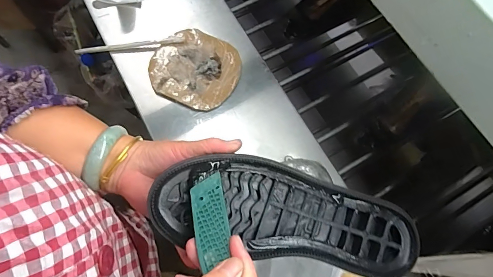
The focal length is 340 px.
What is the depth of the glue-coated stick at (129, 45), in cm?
60.7
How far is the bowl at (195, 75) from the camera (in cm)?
60.4
